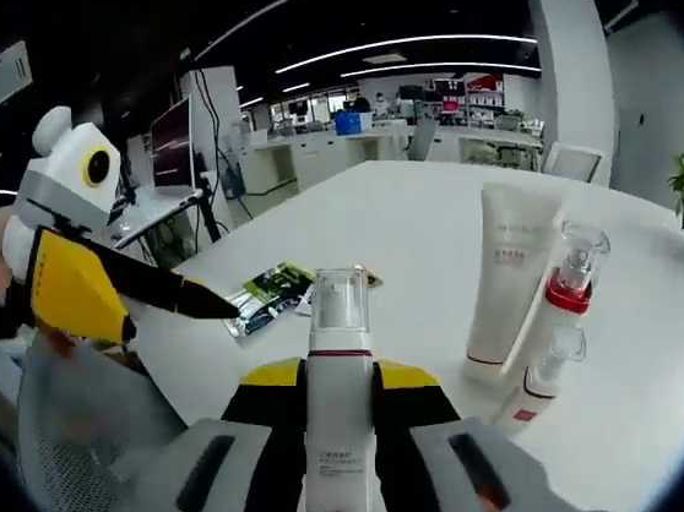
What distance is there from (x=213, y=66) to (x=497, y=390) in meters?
5.290

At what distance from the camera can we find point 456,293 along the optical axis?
329 mm

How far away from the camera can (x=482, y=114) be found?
12.982ft

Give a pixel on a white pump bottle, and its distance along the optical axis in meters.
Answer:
(338, 428), 0.085 meters

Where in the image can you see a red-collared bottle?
(571,286)

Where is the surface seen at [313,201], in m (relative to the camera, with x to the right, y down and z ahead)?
(-0.086, -0.162, 0.752)

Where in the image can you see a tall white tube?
(513, 281)

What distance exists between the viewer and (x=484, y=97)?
13.171 ft

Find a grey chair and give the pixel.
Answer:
[70,445]

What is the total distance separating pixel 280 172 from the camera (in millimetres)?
3655

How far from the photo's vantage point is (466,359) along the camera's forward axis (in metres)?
0.212

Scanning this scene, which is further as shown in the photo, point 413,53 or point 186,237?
point 413,53

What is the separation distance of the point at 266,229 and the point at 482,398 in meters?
0.566

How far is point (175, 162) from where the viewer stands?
545 millimetres

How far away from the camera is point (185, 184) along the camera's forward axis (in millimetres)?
541

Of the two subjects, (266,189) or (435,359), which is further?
(266,189)

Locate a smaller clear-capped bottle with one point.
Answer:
(544,384)

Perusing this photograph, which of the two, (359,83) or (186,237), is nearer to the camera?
(186,237)

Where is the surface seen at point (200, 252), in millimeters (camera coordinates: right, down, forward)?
(-343, -6, 561)

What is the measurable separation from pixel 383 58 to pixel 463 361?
5.724 m

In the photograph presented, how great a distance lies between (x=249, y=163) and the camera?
336.1 centimetres

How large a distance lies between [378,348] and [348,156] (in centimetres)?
253.0
